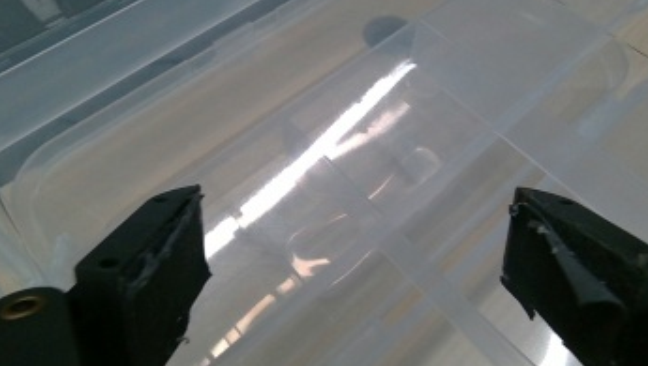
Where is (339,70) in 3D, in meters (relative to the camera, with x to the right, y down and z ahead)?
(0.013, -0.097, 0.353)

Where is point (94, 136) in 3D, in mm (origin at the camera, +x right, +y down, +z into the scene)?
(-182, -37, 321)

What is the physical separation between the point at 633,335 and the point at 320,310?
211 mm

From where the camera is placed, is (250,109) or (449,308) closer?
(449,308)

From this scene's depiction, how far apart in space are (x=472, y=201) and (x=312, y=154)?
0.123 m

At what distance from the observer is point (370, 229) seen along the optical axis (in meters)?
0.287

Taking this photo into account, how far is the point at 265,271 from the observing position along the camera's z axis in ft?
0.896

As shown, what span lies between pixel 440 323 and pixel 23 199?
1.011 feet

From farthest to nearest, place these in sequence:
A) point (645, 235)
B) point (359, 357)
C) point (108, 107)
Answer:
point (108, 107) → point (645, 235) → point (359, 357)

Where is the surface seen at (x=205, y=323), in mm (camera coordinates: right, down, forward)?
(-76, 90, 257)

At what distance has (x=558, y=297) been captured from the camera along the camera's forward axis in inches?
3.12

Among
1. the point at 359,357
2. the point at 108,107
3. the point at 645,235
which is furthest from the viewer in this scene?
the point at 108,107

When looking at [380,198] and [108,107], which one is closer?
[380,198]

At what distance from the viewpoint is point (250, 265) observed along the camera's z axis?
0.275m

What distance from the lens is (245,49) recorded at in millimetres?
363

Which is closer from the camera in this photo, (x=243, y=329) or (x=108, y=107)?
(x=243, y=329)

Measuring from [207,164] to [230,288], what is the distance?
0.098 m

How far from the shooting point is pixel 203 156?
313 millimetres

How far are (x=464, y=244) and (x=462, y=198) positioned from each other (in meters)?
0.036

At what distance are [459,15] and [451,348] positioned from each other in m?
0.296

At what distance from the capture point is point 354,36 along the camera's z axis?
0.371 metres

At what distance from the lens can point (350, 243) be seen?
0.282 m

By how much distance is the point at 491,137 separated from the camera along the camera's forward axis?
1.062 ft
